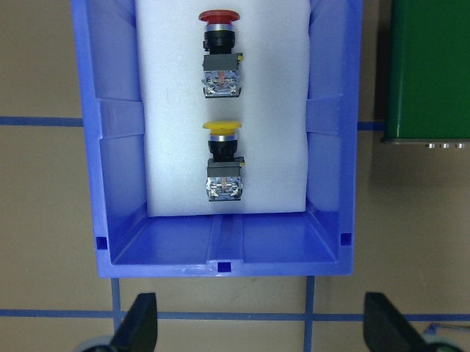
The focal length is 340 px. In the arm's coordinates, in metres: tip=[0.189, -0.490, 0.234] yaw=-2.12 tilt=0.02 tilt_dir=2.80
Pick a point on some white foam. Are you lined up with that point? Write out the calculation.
White foam: pixel (272, 29)
Where the gripper would land: (248, 204)
Error right in the picture ~ 0.026 m
Error up in the picture ~ 0.178 m
Picture right, in the arm's axes = (cos(yaw), sin(yaw)) = (cos(-2.12), sin(-2.12)) = (-0.522, -0.853)
Picture up, in the arm's axes = (-sin(yaw), cos(yaw)) = (0.853, -0.522)
Move = error right * picture right + error up * picture up = 0.026 * (-0.522, -0.853) + 0.178 * (0.853, -0.522) = (0.138, -0.115) m
Target = tip + move = (0.189, -0.490) + (0.138, -0.115) = (0.327, -0.605) m
Length of the move = sqrt(0.138**2 + (-0.115)**2) = 0.180 m
Lined up (within 0.02 m)? 0.180 >= 0.02, so no
